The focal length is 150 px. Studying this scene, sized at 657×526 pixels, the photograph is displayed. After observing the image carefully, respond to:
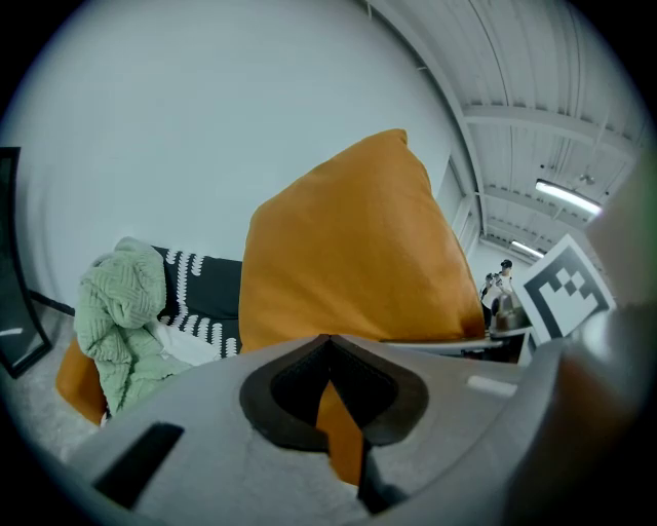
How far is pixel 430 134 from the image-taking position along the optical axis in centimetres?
109.3

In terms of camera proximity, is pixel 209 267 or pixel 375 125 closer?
pixel 209 267

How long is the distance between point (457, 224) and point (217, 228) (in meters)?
3.66

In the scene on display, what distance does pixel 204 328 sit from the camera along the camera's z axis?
0.59 m

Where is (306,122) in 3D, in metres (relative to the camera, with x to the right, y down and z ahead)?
(-0.119, -0.703, 0.630)

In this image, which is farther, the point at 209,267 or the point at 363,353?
the point at 209,267

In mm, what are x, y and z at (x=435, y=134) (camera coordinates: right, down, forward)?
(1080, -1296, 1129)

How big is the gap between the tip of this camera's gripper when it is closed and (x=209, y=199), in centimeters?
78.1

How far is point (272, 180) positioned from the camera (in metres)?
0.68

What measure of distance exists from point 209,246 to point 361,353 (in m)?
0.83

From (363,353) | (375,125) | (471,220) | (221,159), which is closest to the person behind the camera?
(363,353)

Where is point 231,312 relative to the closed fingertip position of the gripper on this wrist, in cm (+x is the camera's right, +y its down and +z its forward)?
(-53.1, 22.4, 61.2)

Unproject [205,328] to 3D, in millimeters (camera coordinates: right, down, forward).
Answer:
(-594, 323, 591)

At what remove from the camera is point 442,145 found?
1.25 meters

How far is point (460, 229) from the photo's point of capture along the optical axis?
99.24 inches

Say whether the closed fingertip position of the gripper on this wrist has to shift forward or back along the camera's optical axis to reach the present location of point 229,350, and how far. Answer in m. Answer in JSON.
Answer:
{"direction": "forward", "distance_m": 0.439}

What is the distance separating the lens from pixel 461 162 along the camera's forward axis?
1657 mm

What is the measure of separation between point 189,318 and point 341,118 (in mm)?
1341

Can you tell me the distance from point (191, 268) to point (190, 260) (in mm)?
40

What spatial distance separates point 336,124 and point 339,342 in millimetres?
1019

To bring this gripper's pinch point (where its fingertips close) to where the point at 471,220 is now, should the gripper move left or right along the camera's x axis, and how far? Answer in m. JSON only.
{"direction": "right", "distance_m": 3.484}

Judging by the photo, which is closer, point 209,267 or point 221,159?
point 221,159

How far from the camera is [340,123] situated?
71.1 centimetres

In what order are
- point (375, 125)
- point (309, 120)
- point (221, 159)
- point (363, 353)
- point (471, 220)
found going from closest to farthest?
point (363, 353) → point (221, 159) → point (309, 120) → point (375, 125) → point (471, 220)

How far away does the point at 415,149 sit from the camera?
3.501 ft

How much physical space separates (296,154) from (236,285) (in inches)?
29.17

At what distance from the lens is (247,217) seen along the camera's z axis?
0.69 metres
